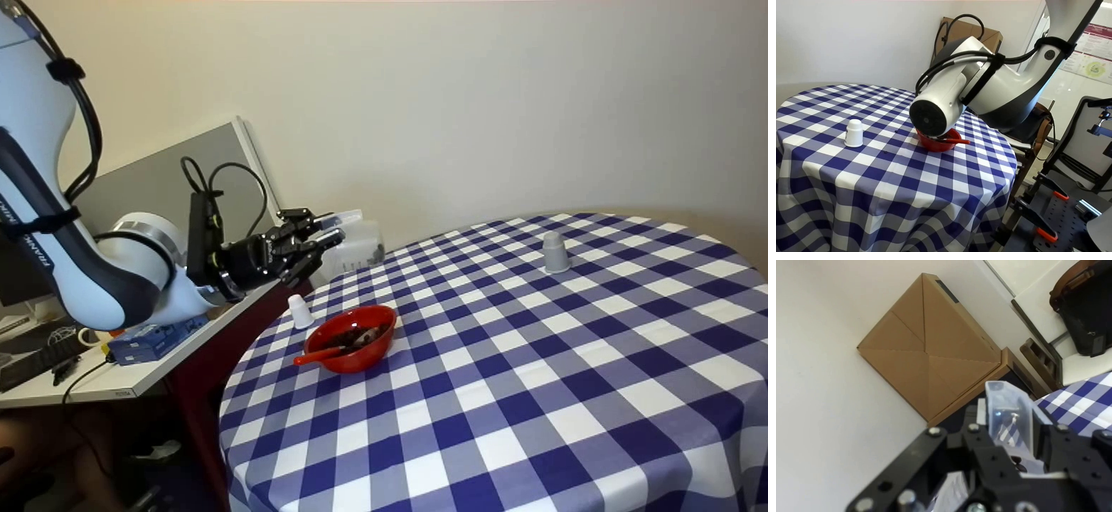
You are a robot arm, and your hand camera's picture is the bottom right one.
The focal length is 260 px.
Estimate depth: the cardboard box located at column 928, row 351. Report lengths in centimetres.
approx. 127 cm
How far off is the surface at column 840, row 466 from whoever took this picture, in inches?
approx. 30 in
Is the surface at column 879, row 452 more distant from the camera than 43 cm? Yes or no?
yes
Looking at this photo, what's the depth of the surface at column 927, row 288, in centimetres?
approx. 114 cm
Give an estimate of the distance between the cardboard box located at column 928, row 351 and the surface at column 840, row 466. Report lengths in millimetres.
approx. 691 mm
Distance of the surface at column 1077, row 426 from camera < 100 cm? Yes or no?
yes
